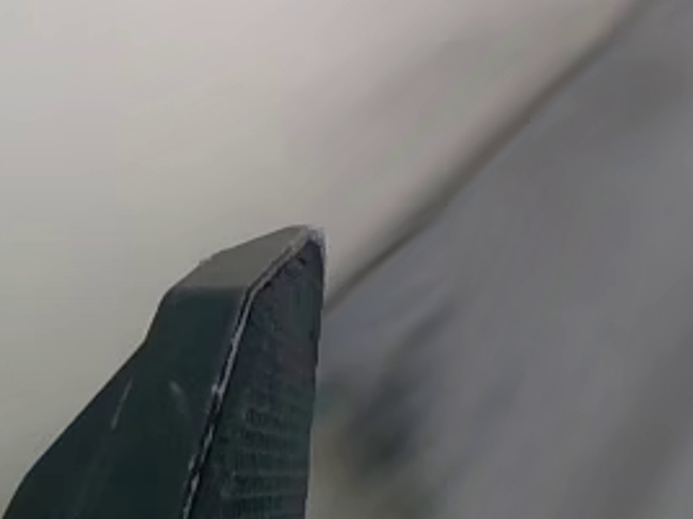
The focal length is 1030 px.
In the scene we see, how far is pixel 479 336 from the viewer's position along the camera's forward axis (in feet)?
0.642

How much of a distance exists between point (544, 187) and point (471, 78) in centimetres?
4.1

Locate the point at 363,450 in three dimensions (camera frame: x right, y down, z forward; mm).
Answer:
(3, 33, 180)

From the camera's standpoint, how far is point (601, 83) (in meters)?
0.246

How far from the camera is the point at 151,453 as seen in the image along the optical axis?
6.8cm

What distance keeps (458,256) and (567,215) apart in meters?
0.027

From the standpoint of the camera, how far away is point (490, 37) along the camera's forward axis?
26.1 centimetres

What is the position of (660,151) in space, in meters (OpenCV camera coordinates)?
(0.073, -0.025, 0.230)

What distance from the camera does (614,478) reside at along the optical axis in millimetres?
175

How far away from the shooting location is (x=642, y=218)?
217 millimetres

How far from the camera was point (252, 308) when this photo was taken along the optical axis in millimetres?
80

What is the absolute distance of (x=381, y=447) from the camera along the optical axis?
0.591 ft

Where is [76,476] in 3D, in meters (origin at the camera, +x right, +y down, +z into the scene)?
(-0.017, 0.014, 0.068)

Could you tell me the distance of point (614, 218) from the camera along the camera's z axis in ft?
0.710

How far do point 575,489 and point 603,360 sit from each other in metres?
0.028
